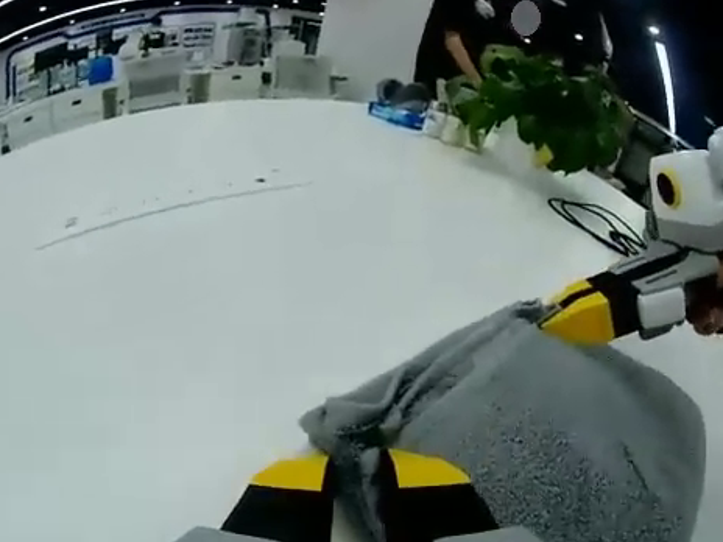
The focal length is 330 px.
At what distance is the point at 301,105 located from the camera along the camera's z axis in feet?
2.548

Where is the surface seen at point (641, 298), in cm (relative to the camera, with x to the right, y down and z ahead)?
(16.2, 1.1, 14.0)

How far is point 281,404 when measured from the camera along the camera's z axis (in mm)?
139

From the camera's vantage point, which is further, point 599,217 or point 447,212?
point 599,217

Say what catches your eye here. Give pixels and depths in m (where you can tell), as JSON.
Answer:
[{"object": "black cable", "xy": [578, 214]}, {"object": "person", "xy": [463, 24]}, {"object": "white table", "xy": [119, 315], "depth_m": 0.157}, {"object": "grey towel", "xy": [555, 432], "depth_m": 0.119}, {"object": "green potted plant", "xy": [547, 97], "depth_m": 0.462}]

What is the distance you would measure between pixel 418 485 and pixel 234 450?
0.267ft

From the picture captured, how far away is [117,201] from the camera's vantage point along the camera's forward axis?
25.9 centimetres

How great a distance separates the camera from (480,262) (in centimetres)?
27.9

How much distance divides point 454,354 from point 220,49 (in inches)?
145.54

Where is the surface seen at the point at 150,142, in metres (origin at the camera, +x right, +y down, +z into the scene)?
(-0.332, -0.211, 0.416)

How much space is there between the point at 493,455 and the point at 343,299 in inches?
5.00

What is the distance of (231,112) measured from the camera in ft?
2.031

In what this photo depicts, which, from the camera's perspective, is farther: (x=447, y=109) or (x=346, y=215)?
(x=447, y=109)

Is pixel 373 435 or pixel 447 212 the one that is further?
pixel 447 212

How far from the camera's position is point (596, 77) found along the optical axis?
0.441 meters

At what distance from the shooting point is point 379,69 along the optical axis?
8.429ft

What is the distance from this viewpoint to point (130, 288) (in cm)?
17.6

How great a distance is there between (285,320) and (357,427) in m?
0.085
